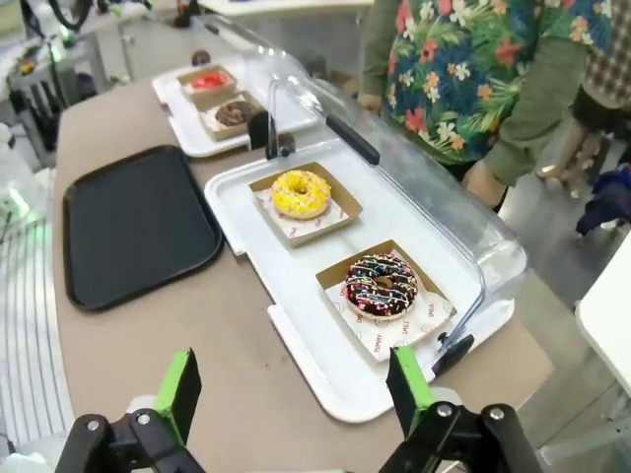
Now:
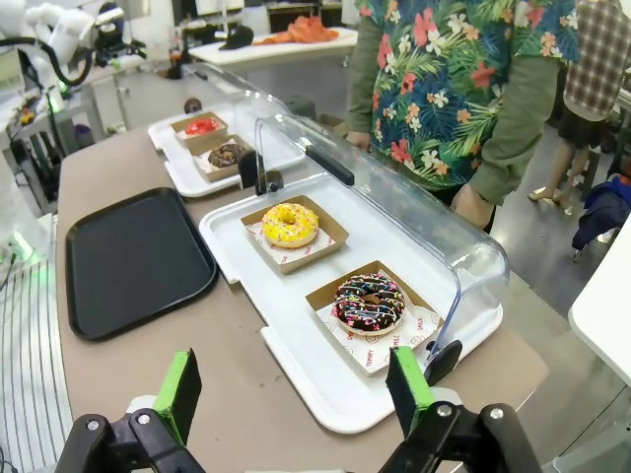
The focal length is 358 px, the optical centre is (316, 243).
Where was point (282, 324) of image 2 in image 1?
[289, 302]
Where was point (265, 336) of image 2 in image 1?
[272, 315]
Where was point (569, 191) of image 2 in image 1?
[577, 173]
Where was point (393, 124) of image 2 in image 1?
[410, 91]
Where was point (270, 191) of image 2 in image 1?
[281, 156]
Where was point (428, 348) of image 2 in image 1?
[440, 339]
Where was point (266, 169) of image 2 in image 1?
[278, 132]
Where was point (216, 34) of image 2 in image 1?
out of view
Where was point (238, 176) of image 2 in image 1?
[246, 137]
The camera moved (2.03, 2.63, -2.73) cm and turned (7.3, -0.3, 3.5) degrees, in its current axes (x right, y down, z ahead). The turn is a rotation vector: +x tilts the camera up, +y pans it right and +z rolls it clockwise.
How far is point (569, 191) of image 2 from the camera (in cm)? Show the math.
In image 1: (577, 173)
Lens distortion: too large to triangulate
Estimated depth ≈ 194.7 cm
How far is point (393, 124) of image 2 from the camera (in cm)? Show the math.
In image 1: (410, 91)
Lens distortion: too large to triangulate
Estimated depth ≈ 74.7 cm
